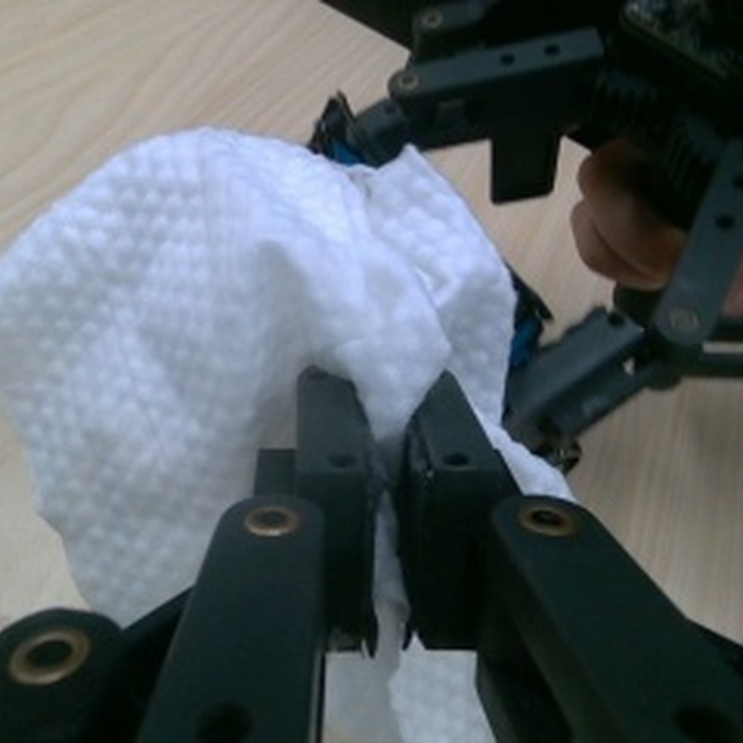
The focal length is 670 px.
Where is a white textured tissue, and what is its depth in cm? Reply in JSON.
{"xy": [239, 261], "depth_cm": 9.6}
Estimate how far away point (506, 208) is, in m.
0.370
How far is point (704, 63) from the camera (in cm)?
13.5
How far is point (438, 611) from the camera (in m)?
0.078
